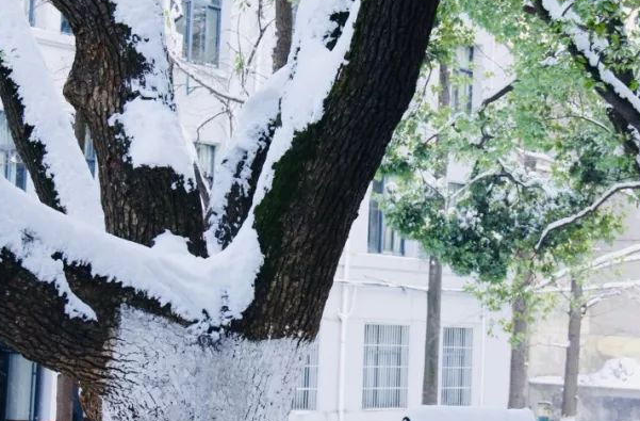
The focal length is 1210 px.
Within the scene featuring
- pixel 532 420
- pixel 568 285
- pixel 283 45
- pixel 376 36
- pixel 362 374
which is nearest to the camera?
pixel 376 36

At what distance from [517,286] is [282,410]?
14.8m

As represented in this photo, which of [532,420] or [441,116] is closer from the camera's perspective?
[532,420]

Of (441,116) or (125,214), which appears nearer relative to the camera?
(125,214)

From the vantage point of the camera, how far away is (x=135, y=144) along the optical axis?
7.78m

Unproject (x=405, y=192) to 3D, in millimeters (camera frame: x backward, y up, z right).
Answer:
(-21670, 324, 1524)

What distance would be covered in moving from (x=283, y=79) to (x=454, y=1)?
5.60 metres

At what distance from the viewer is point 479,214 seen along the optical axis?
2133 cm

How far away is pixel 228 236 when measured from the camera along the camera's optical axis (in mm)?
8268

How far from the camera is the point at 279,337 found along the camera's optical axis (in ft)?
24.9

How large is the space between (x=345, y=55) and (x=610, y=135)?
10.4 meters

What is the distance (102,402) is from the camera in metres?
7.61

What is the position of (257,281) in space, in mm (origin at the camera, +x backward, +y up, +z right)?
(-7399, -431, -380)

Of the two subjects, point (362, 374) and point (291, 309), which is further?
point (362, 374)

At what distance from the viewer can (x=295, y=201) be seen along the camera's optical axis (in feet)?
24.2

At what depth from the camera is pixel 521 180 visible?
21371 mm

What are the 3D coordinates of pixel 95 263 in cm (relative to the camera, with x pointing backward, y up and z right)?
(-702, -30, -129)

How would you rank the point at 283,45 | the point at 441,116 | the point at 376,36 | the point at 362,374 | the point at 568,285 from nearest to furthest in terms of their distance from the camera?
1. the point at 376,36
2. the point at 283,45
3. the point at 441,116
4. the point at 362,374
5. the point at 568,285

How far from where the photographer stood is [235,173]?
27.3 feet

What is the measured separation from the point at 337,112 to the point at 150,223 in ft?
4.76

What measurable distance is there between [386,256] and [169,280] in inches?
884

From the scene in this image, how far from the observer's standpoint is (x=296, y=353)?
7.73 meters

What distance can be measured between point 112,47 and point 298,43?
4.01 ft
